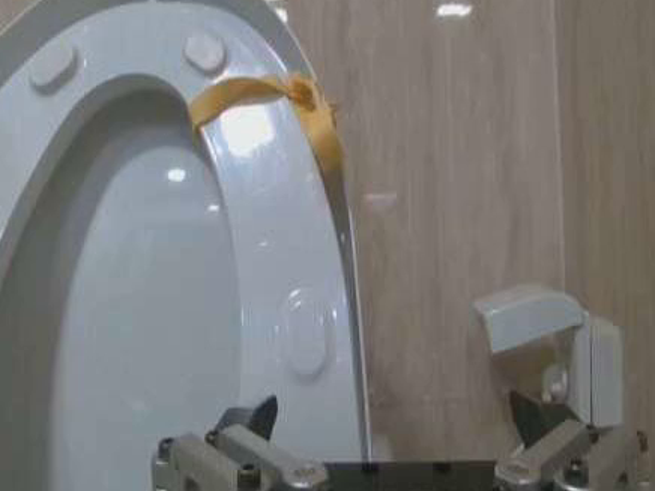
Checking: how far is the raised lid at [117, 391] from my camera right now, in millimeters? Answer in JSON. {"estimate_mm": 422}
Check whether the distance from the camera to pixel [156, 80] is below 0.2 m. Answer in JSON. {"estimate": false}
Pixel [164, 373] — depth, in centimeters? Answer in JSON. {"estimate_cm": 41.7}
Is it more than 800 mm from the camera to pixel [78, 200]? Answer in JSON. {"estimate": false}
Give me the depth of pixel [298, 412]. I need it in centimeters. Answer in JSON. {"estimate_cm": 29.9}
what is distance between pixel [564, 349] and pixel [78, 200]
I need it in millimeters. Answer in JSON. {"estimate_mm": 535}
